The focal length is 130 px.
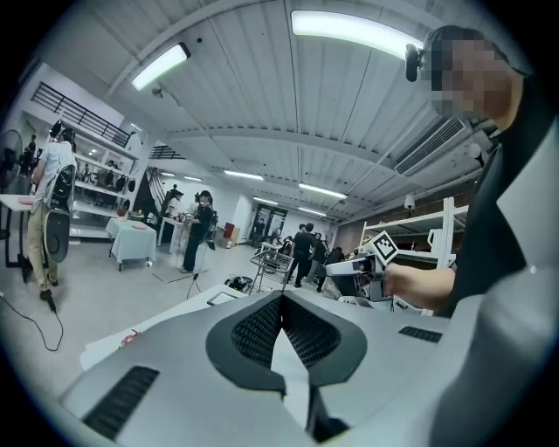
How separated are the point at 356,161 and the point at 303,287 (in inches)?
127.29

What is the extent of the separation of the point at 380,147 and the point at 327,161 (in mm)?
1118

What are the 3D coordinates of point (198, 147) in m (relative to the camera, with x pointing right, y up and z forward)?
(-2.357, 2.251, 3.204)

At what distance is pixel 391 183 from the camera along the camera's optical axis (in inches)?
93.52

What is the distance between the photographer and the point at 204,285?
198.4 cm

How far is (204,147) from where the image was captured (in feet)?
10.257

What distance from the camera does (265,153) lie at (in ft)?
9.601

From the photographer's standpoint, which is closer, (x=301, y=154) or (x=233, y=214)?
(x=301, y=154)

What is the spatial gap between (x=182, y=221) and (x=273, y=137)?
2873mm

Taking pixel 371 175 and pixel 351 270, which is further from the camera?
pixel 371 175

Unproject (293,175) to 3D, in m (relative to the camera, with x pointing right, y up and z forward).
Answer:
(0.438, 1.436, 3.742)

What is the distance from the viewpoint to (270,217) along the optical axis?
4.793 m

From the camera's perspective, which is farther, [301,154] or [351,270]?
[301,154]

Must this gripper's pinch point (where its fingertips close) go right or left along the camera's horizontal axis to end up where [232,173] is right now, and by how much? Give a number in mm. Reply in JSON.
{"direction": "left", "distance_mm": 1361}

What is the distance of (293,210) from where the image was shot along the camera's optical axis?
486.0 centimetres

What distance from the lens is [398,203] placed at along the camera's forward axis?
242.9 centimetres

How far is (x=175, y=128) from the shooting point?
7.767 feet

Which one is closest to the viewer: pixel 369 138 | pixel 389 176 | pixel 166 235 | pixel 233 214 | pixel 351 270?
pixel 351 270

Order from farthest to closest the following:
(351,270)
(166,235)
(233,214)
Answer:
(233,214) > (166,235) > (351,270)

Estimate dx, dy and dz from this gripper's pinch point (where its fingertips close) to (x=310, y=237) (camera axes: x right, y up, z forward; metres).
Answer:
(0.797, -0.293, 3.202)

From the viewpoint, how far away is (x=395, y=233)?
2310 millimetres

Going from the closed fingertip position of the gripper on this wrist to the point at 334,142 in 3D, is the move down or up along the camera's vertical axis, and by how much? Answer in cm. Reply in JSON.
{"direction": "up", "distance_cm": 142.0}

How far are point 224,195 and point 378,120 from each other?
492.2 centimetres

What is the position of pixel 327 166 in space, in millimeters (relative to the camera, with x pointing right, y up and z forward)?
(1096, 1330, 2769)

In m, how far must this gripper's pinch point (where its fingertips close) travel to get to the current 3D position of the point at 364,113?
2.127

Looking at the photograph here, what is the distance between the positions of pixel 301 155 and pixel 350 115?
4.645 feet

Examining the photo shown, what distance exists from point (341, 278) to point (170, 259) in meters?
3.250
